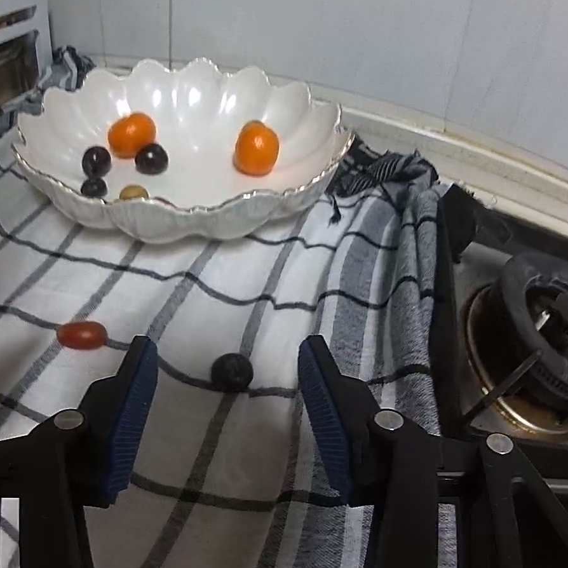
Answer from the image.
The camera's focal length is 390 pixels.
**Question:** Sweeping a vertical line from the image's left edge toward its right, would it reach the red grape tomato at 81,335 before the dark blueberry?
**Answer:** yes

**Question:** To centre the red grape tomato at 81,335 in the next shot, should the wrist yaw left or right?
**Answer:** left

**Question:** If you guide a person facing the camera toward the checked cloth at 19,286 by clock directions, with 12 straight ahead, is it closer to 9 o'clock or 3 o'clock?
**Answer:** 3 o'clock

